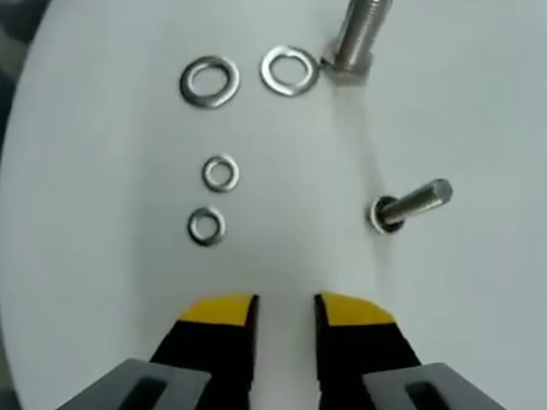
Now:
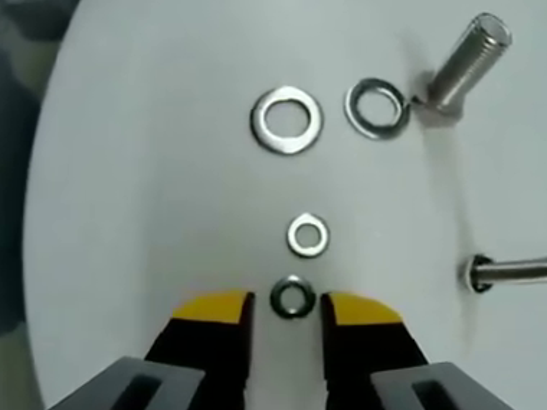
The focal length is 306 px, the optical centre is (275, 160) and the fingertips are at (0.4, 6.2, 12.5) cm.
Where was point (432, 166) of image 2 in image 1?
[340, 119]
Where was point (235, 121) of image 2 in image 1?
[169, 84]
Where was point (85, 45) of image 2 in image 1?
[58, 30]
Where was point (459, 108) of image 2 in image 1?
[365, 66]
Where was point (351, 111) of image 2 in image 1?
[267, 73]
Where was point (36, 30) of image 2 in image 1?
[17, 24]
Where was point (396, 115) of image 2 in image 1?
[307, 76]
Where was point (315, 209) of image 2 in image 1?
[229, 152]
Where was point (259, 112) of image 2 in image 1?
[188, 77]
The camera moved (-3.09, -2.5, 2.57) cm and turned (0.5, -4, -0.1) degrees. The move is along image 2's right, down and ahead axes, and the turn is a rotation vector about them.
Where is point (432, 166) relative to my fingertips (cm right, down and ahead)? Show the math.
In image 1: (340, 119)
Lens distortion: too large to triangulate
Depth by eye ≈ 13.9 cm
Right of the camera ≈ 7.9 cm
Down from the camera ≈ 0.3 cm
Offset = (right, down, depth) - fingertips = (7.9, 0.3, 13.9) - (0.4, 6.2, 12.5) = (7.5, -5.9, 1.4) cm
Would closing now pinch that exact spot? no
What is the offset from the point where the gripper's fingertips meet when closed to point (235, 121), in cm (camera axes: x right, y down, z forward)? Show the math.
In image 1: (169, 84)
Lens distortion: too large to triangulate
Depth by eye ≈ 14.9 cm
Right of the camera = (x - centre x) * depth / focal length = (235 - 275) * 14.9 / 306 = -1.9 cm
Down from the camera = (y - centre y) * depth / focal length = (121 - 160) * 14.9 / 306 = -1.9 cm
Offset = (right, down, depth) - fingertips = (-1.9, -1.9, 14.9) - (0.4, 6.2, 12.5) = (-2.3, -8.1, 2.4) cm
Would closing now pinch that exact spot? no
